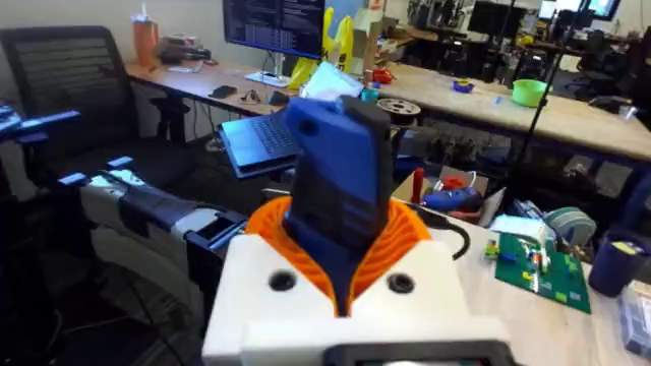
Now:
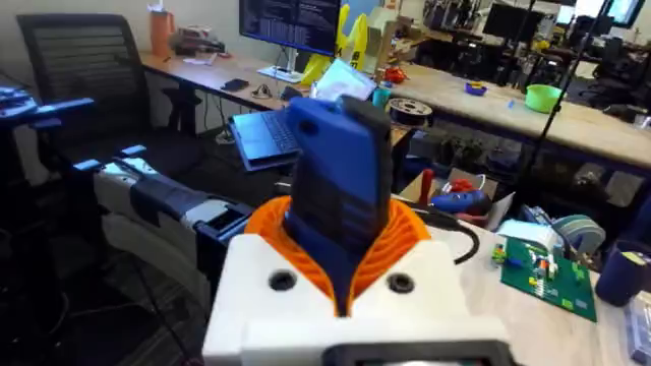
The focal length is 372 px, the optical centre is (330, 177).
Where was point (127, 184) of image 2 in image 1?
[115, 196]
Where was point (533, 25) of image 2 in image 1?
[516, 21]
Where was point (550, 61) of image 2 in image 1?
[535, 56]
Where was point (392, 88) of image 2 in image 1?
[379, 89]
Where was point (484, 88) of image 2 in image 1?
[471, 85]
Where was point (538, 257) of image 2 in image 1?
[531, 252]
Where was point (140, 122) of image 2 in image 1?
[128, 133]
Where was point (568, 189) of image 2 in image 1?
[557, 182]
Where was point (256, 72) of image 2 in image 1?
[244, 78]
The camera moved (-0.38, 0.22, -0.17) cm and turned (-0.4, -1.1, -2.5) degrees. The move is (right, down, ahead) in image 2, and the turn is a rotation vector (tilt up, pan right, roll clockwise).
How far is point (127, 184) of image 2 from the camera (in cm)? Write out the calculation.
In image 1: (115, 196)
Lens distortion: small
Without the rotation = (115, 196) rotated by (0.4, 1.1, 2.5) degrees = (124, 184)
Parallax in x = 124 - 127 = -3 px, too small to triangulate
Estimated depth ≈ 44.2 cm
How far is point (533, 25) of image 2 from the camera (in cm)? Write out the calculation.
In image 1: (516, 21)
Lens distortion: small
Without the rotation = (516, 21) rotated by (0.4, 1.1, 2.5) degrees = (532, 25)
Parallax in x = 532 - 533 = -1 px, too small to triangulate
Estimated depth ≈ 441.6 cm
